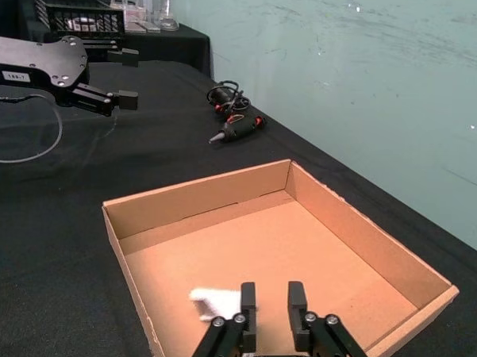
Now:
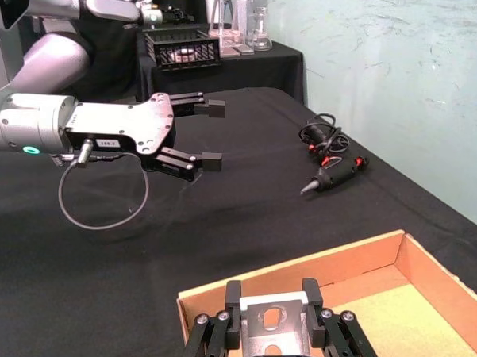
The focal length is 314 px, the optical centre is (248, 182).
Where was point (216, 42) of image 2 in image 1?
[120, 14]
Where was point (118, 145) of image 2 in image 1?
[28, 80]
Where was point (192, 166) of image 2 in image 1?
[109, 100]
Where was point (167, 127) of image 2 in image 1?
[82, 66]
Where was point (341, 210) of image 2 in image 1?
[244, 156]
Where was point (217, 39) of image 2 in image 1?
[121, 11]
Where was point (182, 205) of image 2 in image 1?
[96, 152]
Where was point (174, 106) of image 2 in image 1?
[87, 50]
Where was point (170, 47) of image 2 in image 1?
[66, 13]
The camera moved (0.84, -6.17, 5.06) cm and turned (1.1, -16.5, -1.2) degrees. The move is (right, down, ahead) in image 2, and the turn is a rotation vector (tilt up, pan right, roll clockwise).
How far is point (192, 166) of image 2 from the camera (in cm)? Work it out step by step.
Same point in image 1: (109, 100)
Lens distortion: small
Corrected for the turn = (109, 100) rotated by (-1.1, 16.5, 1.2) degrees = (209, 111)
Disparity in y = 111 − 166 = -55 px
Pixels from centre = 111 − 182 = -71 px
Depth = (focal length × move down − pixels from centre × move ahead) / disparity = (314 × (-6.17) − (-71) × 5.06) / (-55) = (-1937.38 − (-359.26)) / (-55) = -1578.12 / (-55) = 28.7 cm
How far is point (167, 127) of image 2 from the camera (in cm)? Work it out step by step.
Same point in image 1: (82, 66)
Lens distortion: small
Corrected for the turn = (82, 66) rotated by (-1.1, 16.5, 1.2) degrees = (188, 81)
Disparity in y = 81 − 127 = -46 px
Pixels from centre = 81 − 182 = -101 px
Depth = (focal length × move down − pixels from centre × move ahead) / disparity = (314 × (-6.17) − (-101) × 5.06) / (-46) = (-1937.38 − (-511.06)) / (-46) = -1426.32 / (-46) = 31.0 cm
